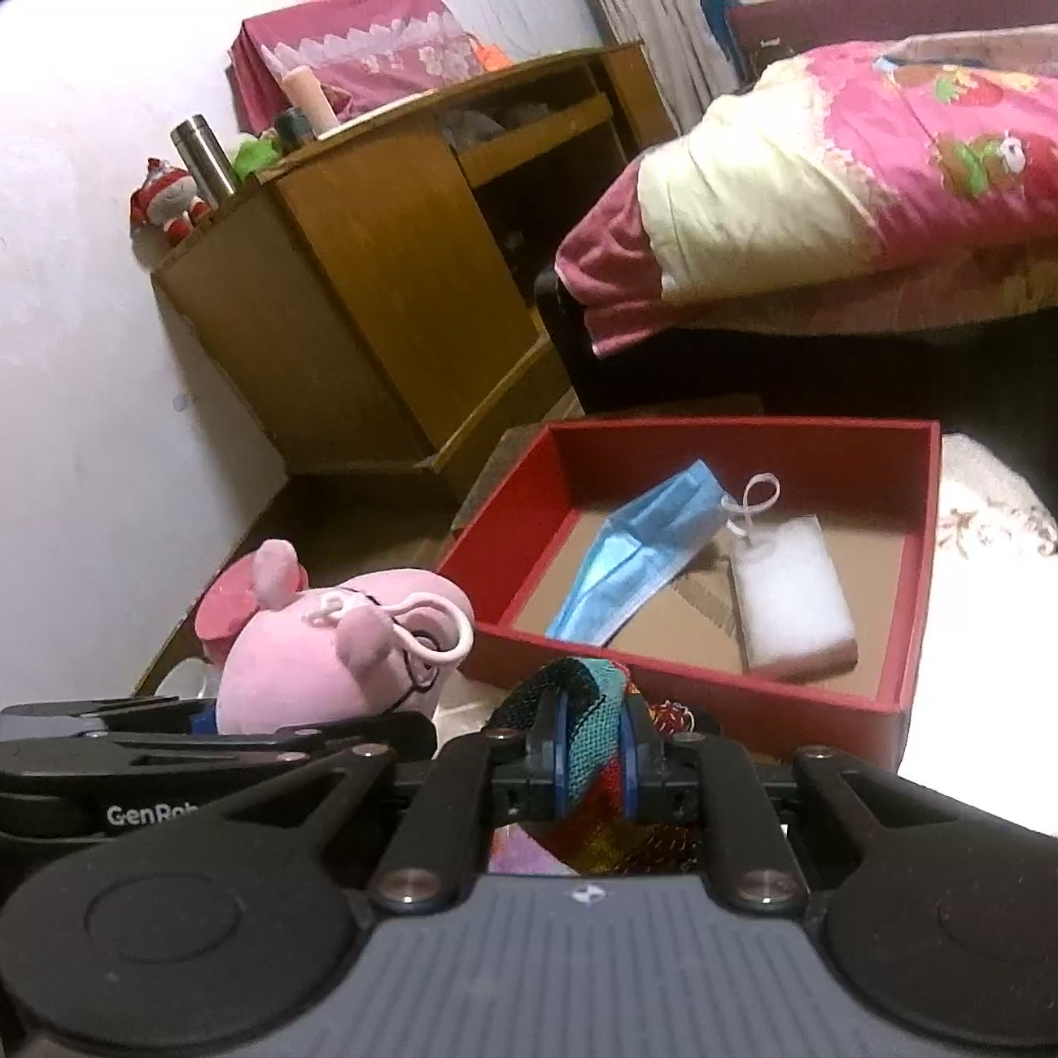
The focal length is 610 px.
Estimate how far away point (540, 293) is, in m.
0.52
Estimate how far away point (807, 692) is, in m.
0.23
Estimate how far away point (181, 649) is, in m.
0.95
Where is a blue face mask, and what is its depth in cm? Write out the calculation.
Pixel: (640, 554)
Endpoints: (602, 524), (662, 588)
Apparent size = √((662 - 602)² + (588 - 524)²) = 88 px
Actual size ≈ 5.6 cm
Distance from the camera = focal length · actual size / apparent size = 610 · 5.6 / 88 = 38.8 cm
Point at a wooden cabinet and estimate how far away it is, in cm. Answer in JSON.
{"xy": [371, 269], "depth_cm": 73.8}
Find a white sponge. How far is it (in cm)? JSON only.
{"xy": [794, 603], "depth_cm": 31.3}
